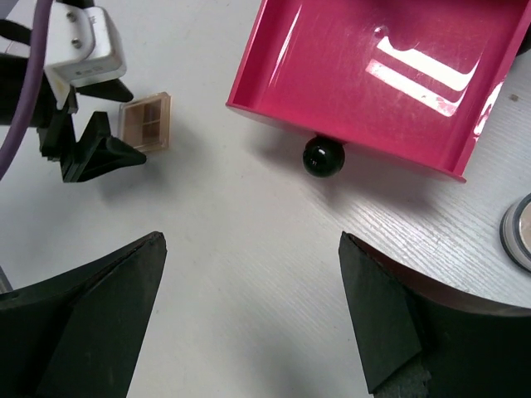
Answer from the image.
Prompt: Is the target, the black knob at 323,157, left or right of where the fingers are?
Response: Right, no doubt.

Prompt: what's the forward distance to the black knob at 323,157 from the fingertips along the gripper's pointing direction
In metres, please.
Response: 0.084 m from the fingertips.

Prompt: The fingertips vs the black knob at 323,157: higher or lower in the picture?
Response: In the picture, the fingertips appear lower than the black knob at 323,157.

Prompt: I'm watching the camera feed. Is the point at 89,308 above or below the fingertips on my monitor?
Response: The point at 89,308 appears below the fingertips in the photo.

